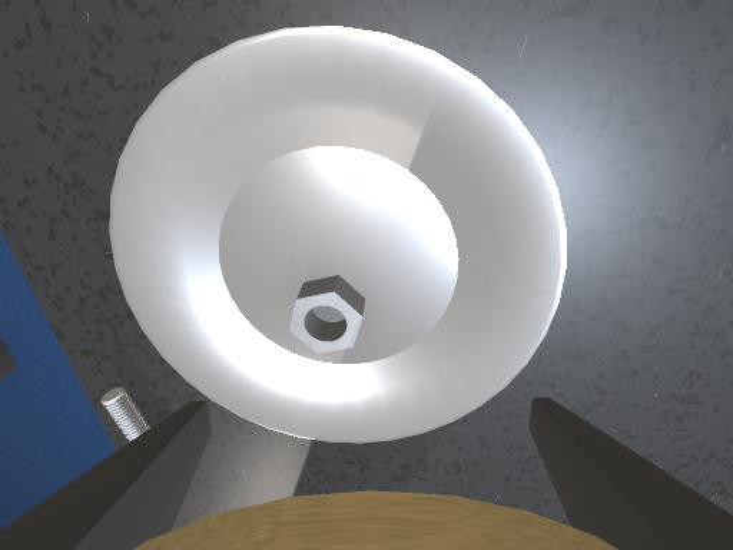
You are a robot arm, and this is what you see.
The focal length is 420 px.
Prompt: Is the gripper lined up with the nut to within 3cm? Yes or no?
Response: no

Prompt: Is the gripper lined up with the plate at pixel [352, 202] to within 2cm? Yes or no?
Response: no

Prompt: How much should the hand move in the plane normal to the approach direction to point right at the spot at pixel [76, 20]? Tell me briefly.
Response: 13.9cm left and 12.7cm up in the gripper's own frame.

Prompt: Left or right of the gripper: the bolt? Tell me briefly.
Response: left

Prompt: Which way to the spot at pixel [696, 431] from the tool tip, left or right? Tell me briefly.
Response: Easy: right.

Prompt: How far is the spot at pixel [606, 295] from the end effector fingertips? Tell me briefly.
Response: 19.3cm away.

Prompt: How far ahead of the fingertips, in the direction they point, is the nut? Tell me briefly.
Response: 13.5cm from the fingertips.

